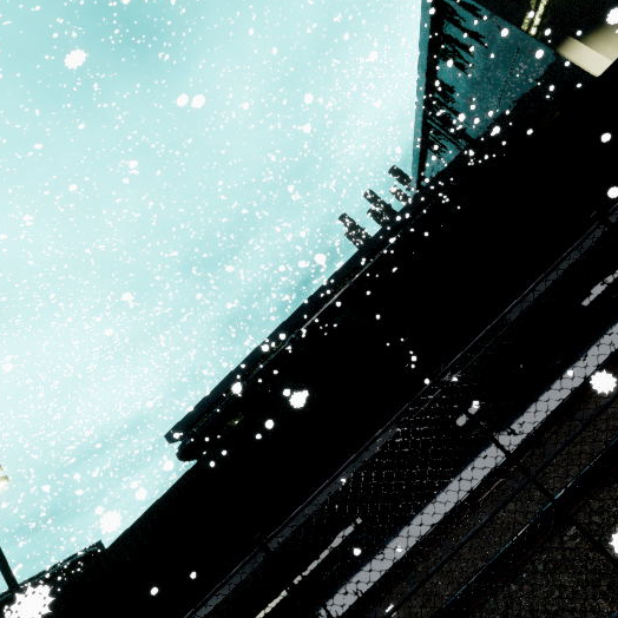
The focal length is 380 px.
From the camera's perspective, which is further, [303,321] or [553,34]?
[303,321]

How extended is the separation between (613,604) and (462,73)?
89.6 ft

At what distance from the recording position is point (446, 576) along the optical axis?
198 inches

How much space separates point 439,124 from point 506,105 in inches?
255

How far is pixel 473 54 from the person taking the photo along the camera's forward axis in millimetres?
21111

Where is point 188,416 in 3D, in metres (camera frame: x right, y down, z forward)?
(-8.59, 7.68, 27.64)

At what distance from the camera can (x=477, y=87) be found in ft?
74.9

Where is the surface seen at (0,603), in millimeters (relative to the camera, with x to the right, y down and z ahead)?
(-31902, 30474, 41717)

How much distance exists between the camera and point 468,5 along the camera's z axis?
1829 cm

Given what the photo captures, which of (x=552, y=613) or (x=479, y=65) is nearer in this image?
(x=552, y=613)

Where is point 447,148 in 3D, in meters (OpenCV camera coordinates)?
(11.54, -13.41, 30.50)

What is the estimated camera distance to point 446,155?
103ft

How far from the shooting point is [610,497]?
366 cm

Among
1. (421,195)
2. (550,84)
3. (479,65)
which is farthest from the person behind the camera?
(421,195)

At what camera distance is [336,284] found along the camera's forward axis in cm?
2693

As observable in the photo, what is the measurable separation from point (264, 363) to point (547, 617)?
78.3 ft

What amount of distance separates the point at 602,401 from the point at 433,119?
2812 centimetres

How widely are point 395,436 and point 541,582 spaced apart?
460 cm

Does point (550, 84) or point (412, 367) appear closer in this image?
point (412, 367)

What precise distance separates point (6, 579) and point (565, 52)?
30265 millimetres

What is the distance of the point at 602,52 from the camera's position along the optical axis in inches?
649

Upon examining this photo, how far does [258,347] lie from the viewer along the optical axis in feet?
89.7

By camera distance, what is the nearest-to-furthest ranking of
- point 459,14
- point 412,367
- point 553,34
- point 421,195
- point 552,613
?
point 552,613
point 412,367
point 553,34
point 459,14
point 421,195
